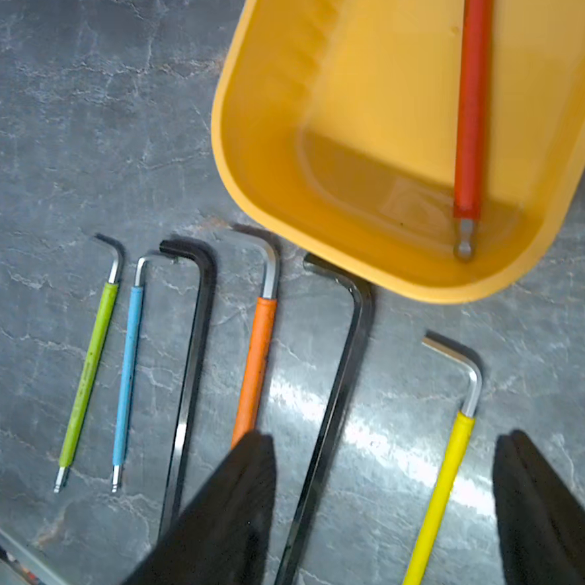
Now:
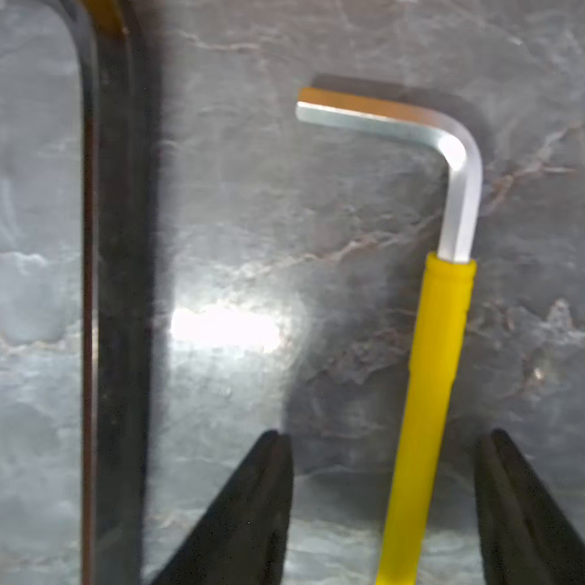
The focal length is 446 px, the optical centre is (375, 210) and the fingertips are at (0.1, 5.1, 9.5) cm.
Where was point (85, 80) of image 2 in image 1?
[354, 309]
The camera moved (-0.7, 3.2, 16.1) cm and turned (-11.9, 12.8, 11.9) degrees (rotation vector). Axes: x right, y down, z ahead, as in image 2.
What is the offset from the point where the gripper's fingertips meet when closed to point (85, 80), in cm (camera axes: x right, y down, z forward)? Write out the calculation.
Match in image 1: (354, 309)
Lens distortion: small
With the camera's turn undone = (354, 309) rotated by (11.9, -12.8, -11.9) degrees = (265, 229)
Shift in x = 265 - 85 = 180 px
Pixels from centre = 265 - 375 = -110 px
Depth = (focal length · move right - pixels from centre · move ahead) / shift = (446 · (-0.7) - (-110) · 16.1) / 180 = (-312.2 - (-1771)) / 180 = 1458.8 / 180 = 8.1 cm
Right of the camera ≈ -5.3 cm
Down from the camera ≈ -2.2 cm
From the fingertips = (right, down, depth) - fingertips = (-5.3, -2.2, 8.1) - (0.1, 5.1, 9.5) = (-5.4, -7.3, -1.4) cm
Between the fingers? no
